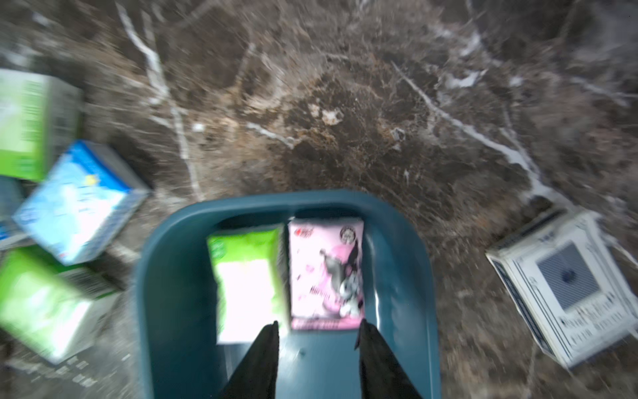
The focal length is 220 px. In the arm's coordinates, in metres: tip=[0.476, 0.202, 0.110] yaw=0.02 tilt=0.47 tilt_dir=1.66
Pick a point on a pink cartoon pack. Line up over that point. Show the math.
Pink cartoon pack: at (326, 273)
Going straight down, the gripper lands at: (320, 285)
Gap right in the picture ≈ 0.004 m
Gap up in the picture ≈ 0.008 m
Picture right, in the arm's axes = (cos(yaw), sin(yaw)) = (cos(0.02), sin(0.02)) = (1.000, 0.020)
Picture up, in the arm's axes = (-sin(yaw), cos(yaw)) = (-0.020, 1.000)
Move = gap right × picture right + gap up × picture up = 0.004 × (1.000, 0.020) + 0.008 × (-0.020, 1.000) = (0.004, 0.008) m
New position = tip + move = (0.476, 0.202) + (0.004, 0.008) = (0.480, 0.210) m
Length of the move = √(0.004² + 0.008²) = 0.009 m
Lined up to begin with (within 0.02 m)? 0.009 < 0.02, so yes
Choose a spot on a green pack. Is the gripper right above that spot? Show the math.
Green pack: at (247, 280)
Going straight down, the gripper lands at: (320, 285)
Gap right in the picture ≈ -0.049 m
Gap up in the picture ≈ 0.002 m
Picture right, in the arm's axes = (cos(yaw), sin(yaw)) = (cos(0.02), sin(0.02)) = (1.000, 0.020)
Picture up, in the arm's axes = (-sin(yaw), cos(yaw)) = (-0.020, 1.000)
Move = gap right × picture right + gap up × picture up = -0.049 × (1.000, 0.020) + 0.002 × (-0.020, 1.000) = (-0.049, 0.001) m
New position = tip + move = (0.476, 0.202) + (-0.049, 0.001) = (0.427, 0.203) m
Length of the move = √((-0.049)² + 0.001²) = 0.049 m
Lined up (within 0.02 m)? 0.049 ≥ 0.02, so no
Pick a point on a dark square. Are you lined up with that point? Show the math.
Dark square: at (567, 286)
Going straight down, the gripper lands at: (320, 285)
Gap right in the picture ≈ 0.176 m
Gap up in the picture ≈ -0.003 m
Picture right, in the arm's axes = (cos(yaw), sin(yaw)) = (cos(0.02), sin(0.02)) = (1.000, 0.020)
Picture up, in the arm's axes = (-sin(yaw), cos(yaw)) = (-0.020, 1.000)
Move = gap right × picture right + gap up × picture up = 0.176 × (1.000, 0.020) + (-0.003) × (-0.020, 1.000) = (0.176, 0.001) m
New position = tip + move = (0.476, 0.202) + (0.176, 0.001) = (0.652, 0.203) m
Length of the move = √(0.176² + 0.001²) = 0.176 m
Lined up (within 0.02 m)? 0.176 ≥ 0.02, so no
